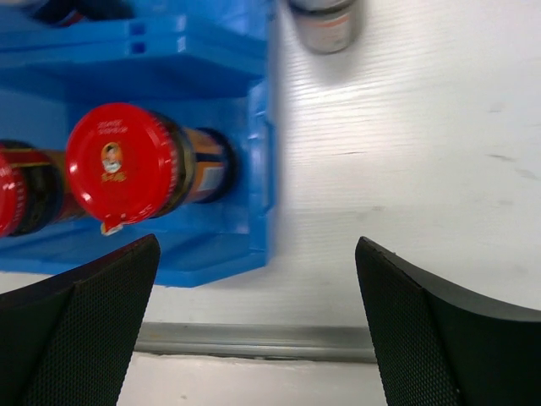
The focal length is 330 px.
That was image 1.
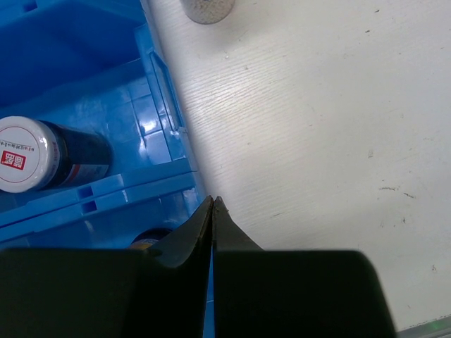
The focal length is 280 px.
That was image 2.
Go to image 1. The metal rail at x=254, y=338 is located 8.0 in from the end effector's fingertips.
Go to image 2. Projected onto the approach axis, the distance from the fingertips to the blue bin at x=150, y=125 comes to 5.8 in.
